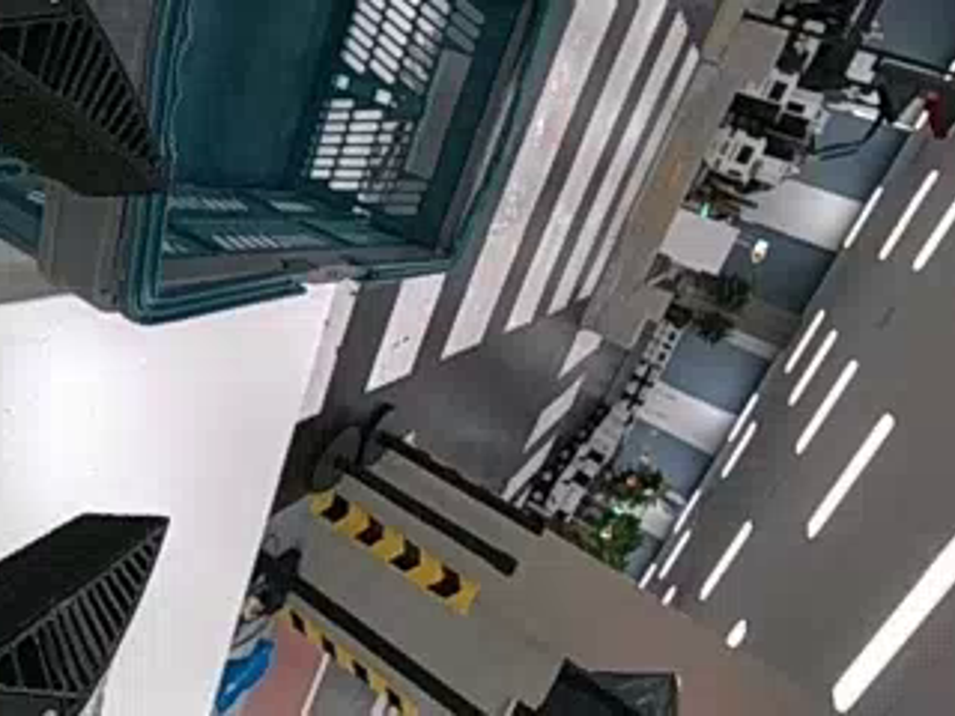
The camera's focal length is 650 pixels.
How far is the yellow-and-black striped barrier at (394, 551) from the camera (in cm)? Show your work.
Real span ~ 80.2 cm
Edges: (313, 498), (473, 602)
Apparent span = sqrt((473 - 313)**2 + (602 - 498)**2) = 191 px
Distance = focal length * real span / apparent span = 650 * 80.2 / 191 = 272.9 cm
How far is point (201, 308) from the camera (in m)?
0.26
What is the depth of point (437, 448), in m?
4.16
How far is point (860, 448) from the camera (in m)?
5.63
